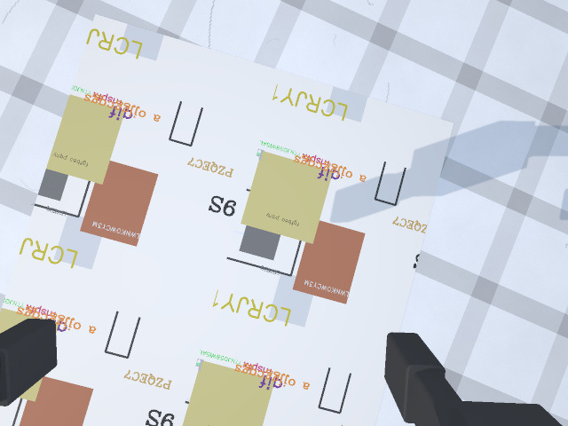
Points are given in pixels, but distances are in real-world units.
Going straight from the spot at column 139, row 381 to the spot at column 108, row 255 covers 6.9 cm.
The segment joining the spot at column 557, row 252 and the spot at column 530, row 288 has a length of 2.7 cm.
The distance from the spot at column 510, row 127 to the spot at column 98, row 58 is 23.7 cm.
